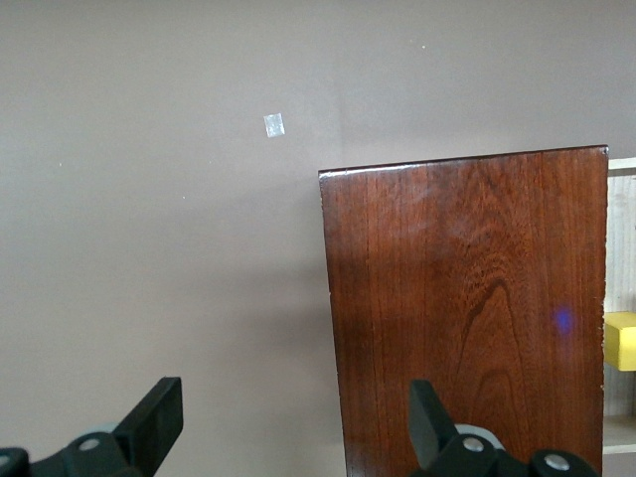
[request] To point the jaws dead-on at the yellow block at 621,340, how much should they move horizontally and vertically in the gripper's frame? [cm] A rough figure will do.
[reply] right by 33 cm and down by 6 cm
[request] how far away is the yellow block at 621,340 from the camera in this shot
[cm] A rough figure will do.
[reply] 41 cm
